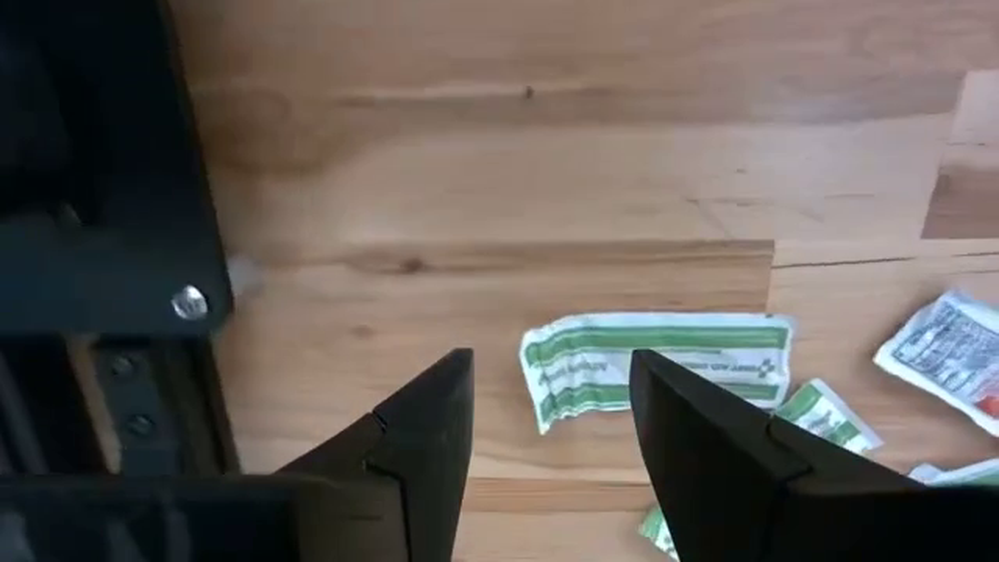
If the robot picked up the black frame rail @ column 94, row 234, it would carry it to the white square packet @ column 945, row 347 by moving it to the right in the frame.
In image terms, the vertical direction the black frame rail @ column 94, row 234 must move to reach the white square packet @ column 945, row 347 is down.
